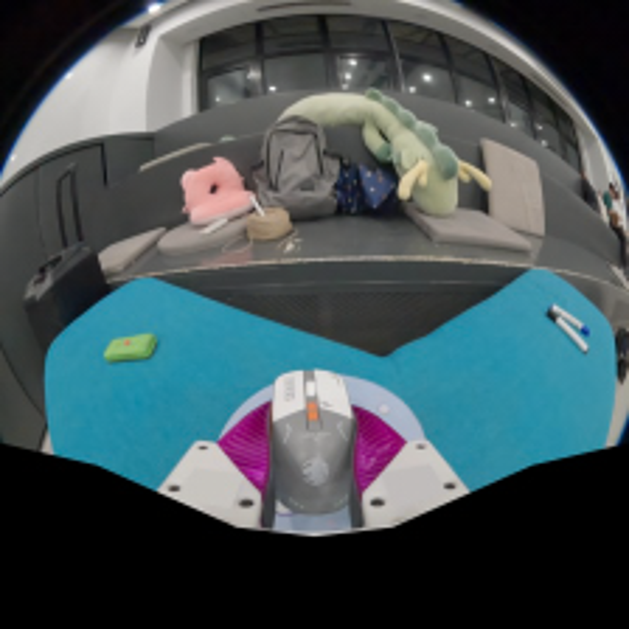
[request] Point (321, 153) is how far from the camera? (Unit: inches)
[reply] 31.4 in.
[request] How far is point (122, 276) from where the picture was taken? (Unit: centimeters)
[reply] 65.0 cm.
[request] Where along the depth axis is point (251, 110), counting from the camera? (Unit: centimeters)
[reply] 118.3 cm.
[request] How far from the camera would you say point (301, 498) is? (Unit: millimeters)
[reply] 105 mm.
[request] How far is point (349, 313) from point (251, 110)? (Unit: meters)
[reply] 1.558 m.
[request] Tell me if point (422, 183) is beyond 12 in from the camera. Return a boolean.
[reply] True
